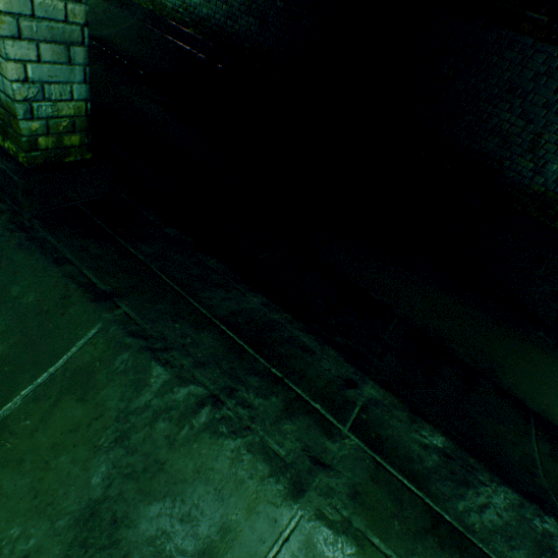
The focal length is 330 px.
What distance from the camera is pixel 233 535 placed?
125 cm

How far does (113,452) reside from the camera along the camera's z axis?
4.44 ft

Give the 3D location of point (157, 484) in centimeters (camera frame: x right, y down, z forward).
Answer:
(-52, 87, 131)

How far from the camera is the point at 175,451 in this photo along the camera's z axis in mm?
1369

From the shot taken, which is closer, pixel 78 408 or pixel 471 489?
pixel 78 408

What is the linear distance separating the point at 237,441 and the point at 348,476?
1.73 ft

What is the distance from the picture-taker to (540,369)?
11.3 ft

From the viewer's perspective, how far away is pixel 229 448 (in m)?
1.38

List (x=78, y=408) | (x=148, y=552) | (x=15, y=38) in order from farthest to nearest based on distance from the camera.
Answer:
1. (x=15, y=38)
2. (x=78, y=408)
3. (x=148, y=552)

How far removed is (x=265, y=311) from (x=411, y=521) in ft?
4.08

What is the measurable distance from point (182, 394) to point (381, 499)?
3.27 ft

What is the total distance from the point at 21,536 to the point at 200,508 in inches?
26.2

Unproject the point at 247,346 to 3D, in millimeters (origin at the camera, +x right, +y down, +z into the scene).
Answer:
(-180, 380, 1778)

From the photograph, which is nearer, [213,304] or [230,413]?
[230,413]

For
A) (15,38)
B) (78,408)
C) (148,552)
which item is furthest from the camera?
(15,38)

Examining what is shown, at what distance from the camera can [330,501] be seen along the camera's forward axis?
1346mm

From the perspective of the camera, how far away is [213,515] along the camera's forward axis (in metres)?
1.28

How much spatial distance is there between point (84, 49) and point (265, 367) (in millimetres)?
1992

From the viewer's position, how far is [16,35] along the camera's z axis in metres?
1.51

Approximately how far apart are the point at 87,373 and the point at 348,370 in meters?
1.39

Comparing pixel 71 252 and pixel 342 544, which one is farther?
pixel 71 252

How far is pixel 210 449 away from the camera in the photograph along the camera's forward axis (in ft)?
4.51

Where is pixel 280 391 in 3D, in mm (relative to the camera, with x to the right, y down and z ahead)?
(0, 581, 1646)
